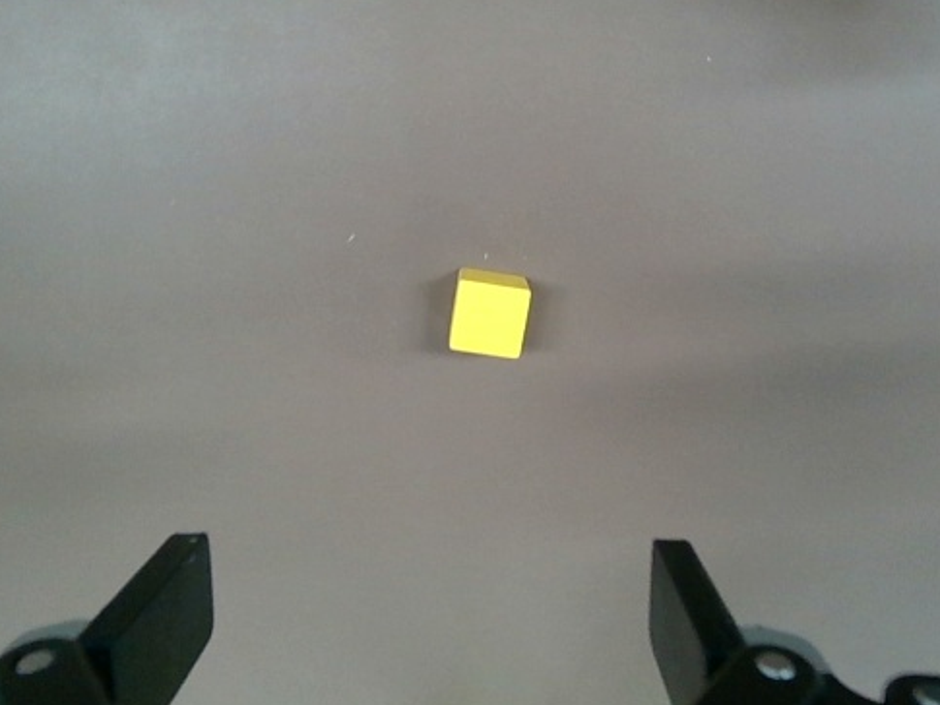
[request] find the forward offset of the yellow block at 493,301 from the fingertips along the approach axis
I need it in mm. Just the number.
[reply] 349
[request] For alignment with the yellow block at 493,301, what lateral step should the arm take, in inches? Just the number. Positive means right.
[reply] 0.7
